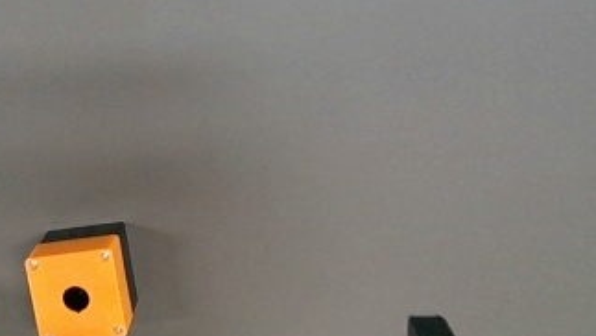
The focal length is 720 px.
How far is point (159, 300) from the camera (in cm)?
64.5
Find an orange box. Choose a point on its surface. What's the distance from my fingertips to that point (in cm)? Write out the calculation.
Where the fingertips would meet: at (198, 331), depth ≈ 16.4 cm
Orange box: at (80, 272), depth ≈ 57.4 cm
Forward = object depth - fingertip depth = 57.4 - 16.4 = 41.0 cm
Right of the fingertips ≈ -12.2 cm
Down from the fingertips ≈ 10.2 cm
Straight-line distance = √(forward² + right² + down²) = √(41.0² + (-12.2)² + 10.2²) = 44.0 cm
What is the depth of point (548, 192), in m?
0.628
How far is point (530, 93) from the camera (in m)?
0.615
